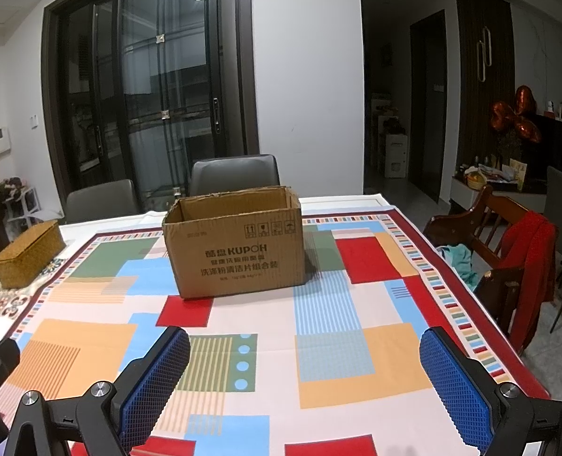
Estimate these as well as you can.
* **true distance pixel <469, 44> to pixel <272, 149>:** 2044 mm
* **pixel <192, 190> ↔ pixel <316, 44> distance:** 1008 mm
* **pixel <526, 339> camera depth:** 573 mm
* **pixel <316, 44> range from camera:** 1332 mm
